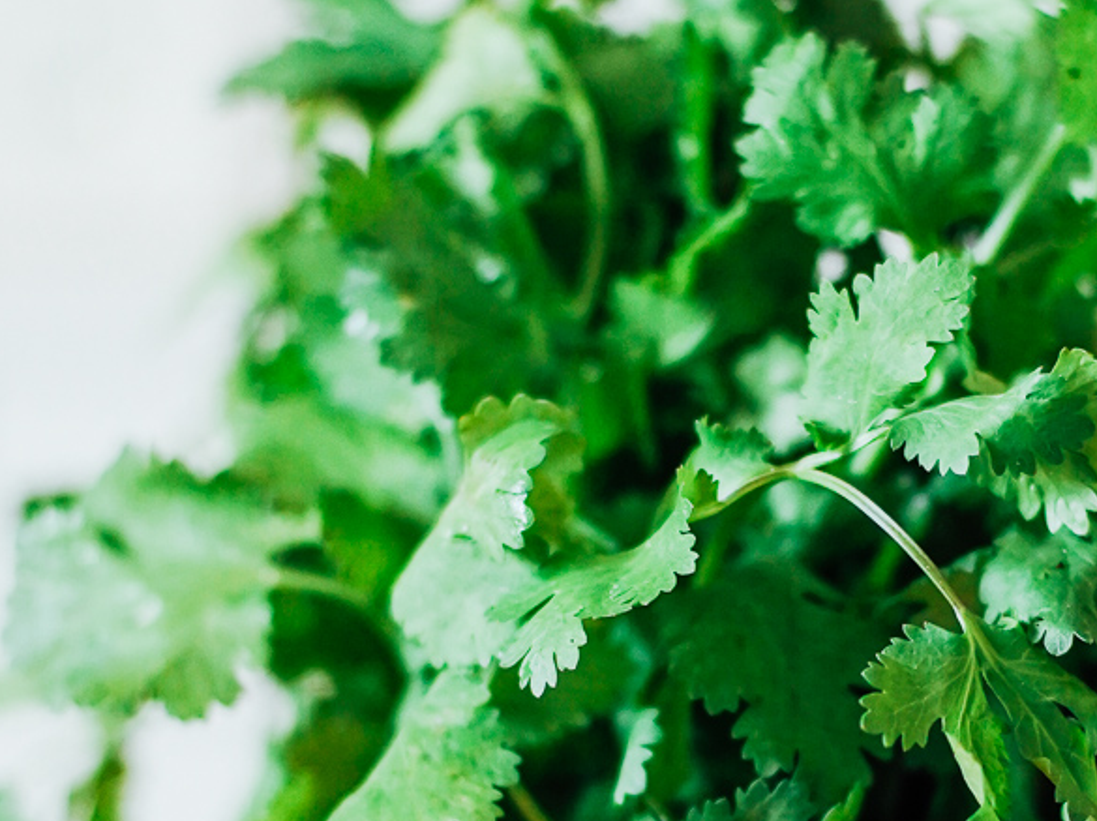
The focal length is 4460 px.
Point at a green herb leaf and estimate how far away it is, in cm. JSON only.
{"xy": [143, 591], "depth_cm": 54.0}
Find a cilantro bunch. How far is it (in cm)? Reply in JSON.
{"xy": [865, 484], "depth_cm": 52.3}
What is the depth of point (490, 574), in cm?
50.0
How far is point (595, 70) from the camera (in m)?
0.550
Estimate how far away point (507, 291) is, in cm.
54.2
